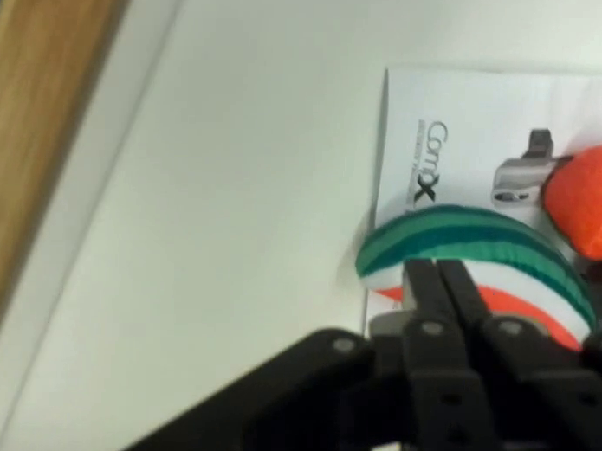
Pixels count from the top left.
Tell me how far into the scene the sheet at (486, 98) sits, measured from the camera.
Answer:
10.3 in
Under 3.4 in from the camera, the spot at pixel (447, 331)? Yes or no?
Answer:
No
As seen in the photo, which lies farther from the camera: the spot at pixel (429, 331) or the spot at pixel (517, 87)?
Answer:
The spot at pixel (517, 87)
how far between the spot at pixel (447, 331) and the sheet at (486, 98)
Answer:
6.4 in
Tell me if the spot at pixel (179, 300) is beyond 6 in from the camera. Yes or no?
Answer:
Yes
Quick one: the spot at pixel (423, 449) nearer the lens than the spot at pixel (593, 99)? Yes or no?
Answer:
Yes
What distance separates the spot at pixel (423, 449) from the spot at pixel (517, 87)?
Answer:
8.3 in
